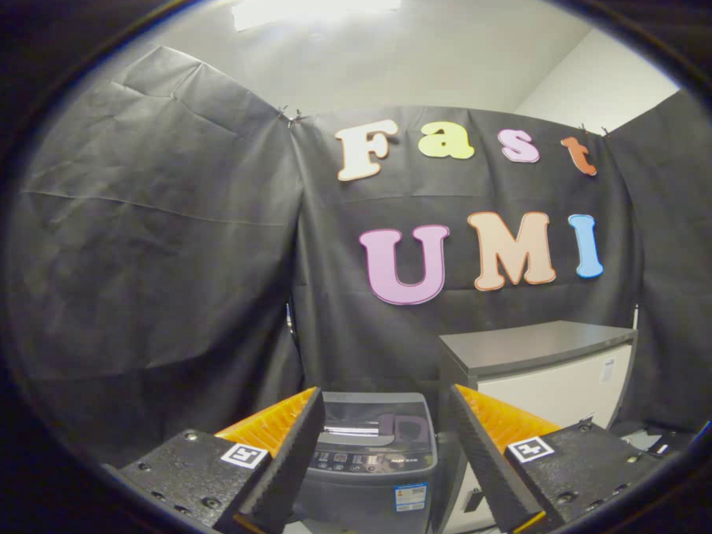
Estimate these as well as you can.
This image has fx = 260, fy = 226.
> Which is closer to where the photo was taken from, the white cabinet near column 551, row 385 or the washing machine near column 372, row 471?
It's the white cabinet.
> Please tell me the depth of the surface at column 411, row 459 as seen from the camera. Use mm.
Depth: 367 mm.
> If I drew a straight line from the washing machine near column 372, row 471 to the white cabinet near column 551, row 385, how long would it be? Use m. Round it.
I'd say 0.37 m.
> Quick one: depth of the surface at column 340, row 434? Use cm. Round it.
It's about 48 cm away.
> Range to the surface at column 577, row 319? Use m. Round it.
Roughly 0.62 m.
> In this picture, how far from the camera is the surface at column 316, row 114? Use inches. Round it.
It's 36 in away.
